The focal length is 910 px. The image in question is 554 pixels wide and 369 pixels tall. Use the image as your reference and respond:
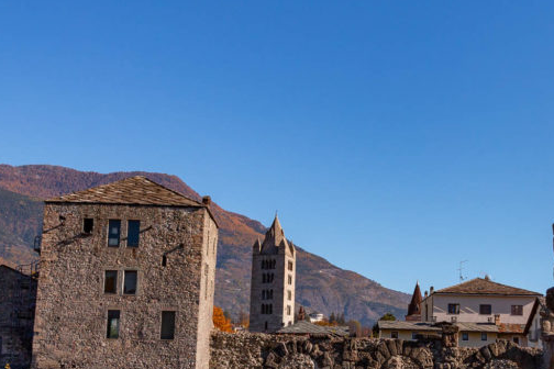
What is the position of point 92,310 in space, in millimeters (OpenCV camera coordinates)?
(-6566, 4532, 34055)

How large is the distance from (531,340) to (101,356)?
1079 inches

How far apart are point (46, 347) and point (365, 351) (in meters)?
11.6

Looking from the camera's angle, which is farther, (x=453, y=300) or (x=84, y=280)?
(x=453, y=300)

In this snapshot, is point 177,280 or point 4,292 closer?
point 177,280

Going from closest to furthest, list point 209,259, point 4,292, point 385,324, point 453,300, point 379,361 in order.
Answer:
point 379,361, point 209,259, point 4,292, point 385,324, point 453,300

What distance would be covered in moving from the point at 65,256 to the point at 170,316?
14.7 feet

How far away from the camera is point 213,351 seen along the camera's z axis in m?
34.9

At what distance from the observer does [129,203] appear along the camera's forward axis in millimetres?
34797

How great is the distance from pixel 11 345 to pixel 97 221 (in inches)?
466

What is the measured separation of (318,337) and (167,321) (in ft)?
18.3

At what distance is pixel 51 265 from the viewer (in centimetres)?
3441

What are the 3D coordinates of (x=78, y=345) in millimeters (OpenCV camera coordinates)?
(-7002, 5740, 33782)

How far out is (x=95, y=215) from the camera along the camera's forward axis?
34734mm

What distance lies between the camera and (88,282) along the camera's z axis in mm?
34285

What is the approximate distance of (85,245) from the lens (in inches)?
1360

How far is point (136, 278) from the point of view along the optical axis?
3413cm

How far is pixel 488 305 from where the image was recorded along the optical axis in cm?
7837

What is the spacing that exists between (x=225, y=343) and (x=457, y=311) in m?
47.6

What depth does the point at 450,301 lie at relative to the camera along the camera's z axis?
3104 inches

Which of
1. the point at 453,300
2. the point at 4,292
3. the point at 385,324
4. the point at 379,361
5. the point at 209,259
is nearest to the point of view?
the point at 379,361

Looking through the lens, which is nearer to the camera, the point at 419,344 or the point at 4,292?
the point at 419,344

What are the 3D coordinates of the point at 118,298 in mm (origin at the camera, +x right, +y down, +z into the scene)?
(-5677, 4109, 34032)
